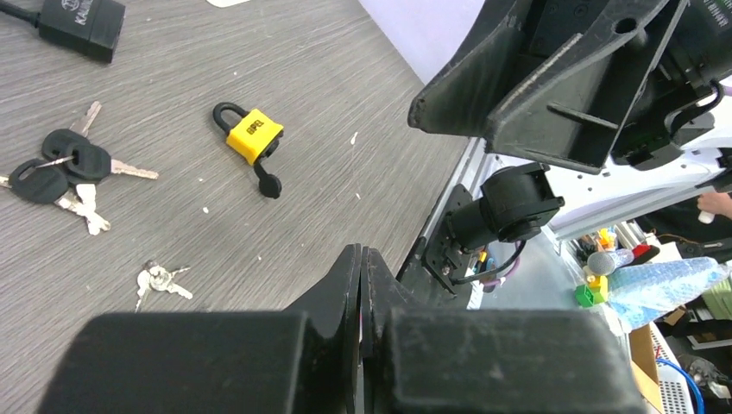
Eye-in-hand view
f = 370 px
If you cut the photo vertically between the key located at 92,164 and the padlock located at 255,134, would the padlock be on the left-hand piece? no
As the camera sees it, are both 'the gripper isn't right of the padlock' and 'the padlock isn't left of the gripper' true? no
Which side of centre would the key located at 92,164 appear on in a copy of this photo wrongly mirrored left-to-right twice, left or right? left
